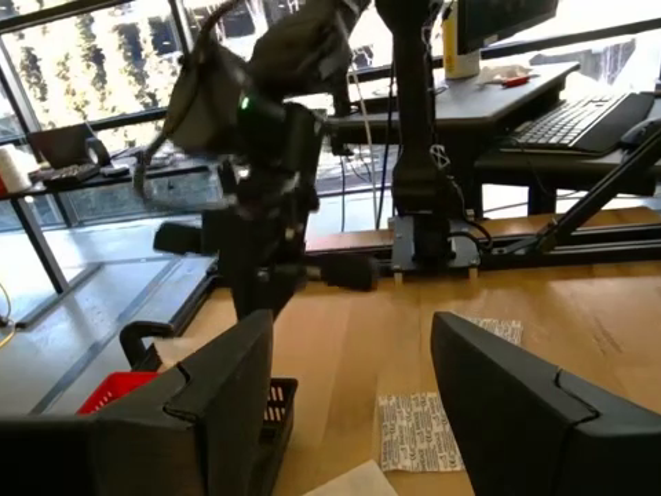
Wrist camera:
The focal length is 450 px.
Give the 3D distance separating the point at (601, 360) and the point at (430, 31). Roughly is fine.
About 42 centimetres.
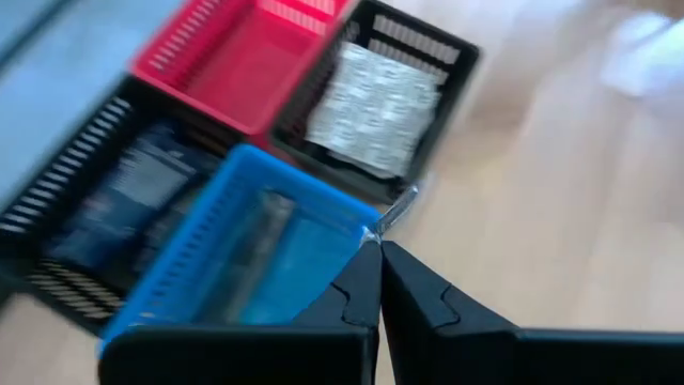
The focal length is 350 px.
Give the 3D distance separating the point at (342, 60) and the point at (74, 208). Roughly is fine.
About 23 centimetres.
